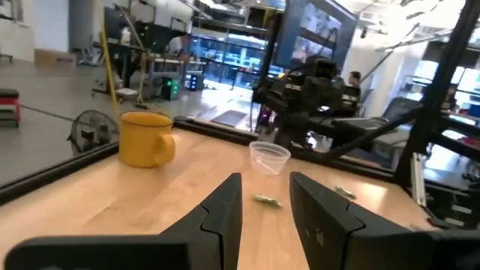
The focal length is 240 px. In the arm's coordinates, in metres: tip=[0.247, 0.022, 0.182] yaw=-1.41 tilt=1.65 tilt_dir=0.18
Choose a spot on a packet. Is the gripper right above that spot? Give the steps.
Packet: pixel (267, 199)
Going straight down, the gripper lands: below the image
Gap right in the image ≈ 0.077 m
Gap up in the image ≈ 0.325 m
Image right, in the arm's axes = (cos(yaw), sin(yaw)) = (cos(-1.41), sin(-1.41)) = (0.160, -0.987)
Image up, in the arm's axes = (-sin(yaw), cos(yaw)) = (0.987, 0.160)
Move = gap right · image right + gap up · image up = 0.077 · (0.160, -0.987) + 0.325 · (0.987, 0.160) = (0.333, -0.024) m
New position = tip + move = (0.247, 0.022) + (0.333, -0.024) = (0.580, -0.002) m
Distance to move = √(0.333² + (-0.024)²) = 0.334 m
Lined up (within 0.02 m)? 0.334 ≥ 0.02, so no
